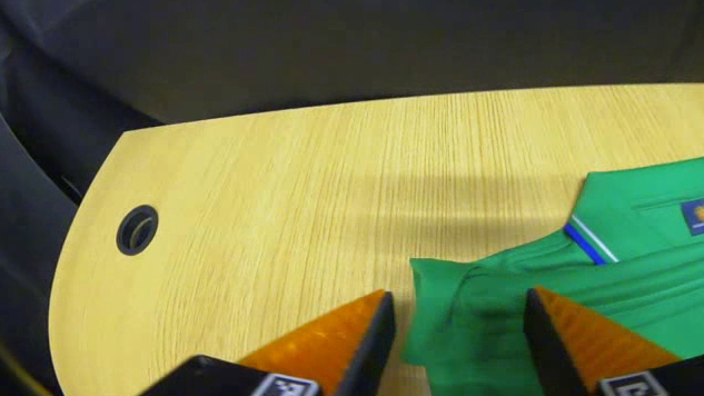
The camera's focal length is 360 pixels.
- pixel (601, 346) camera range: 8.0 centimeters
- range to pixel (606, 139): 23.3 centimeters
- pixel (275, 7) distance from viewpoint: 23.4 centimeters
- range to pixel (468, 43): 23.9 centimeters
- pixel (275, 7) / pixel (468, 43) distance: 15.7 centimeters
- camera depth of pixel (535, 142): 25.0 centimeters
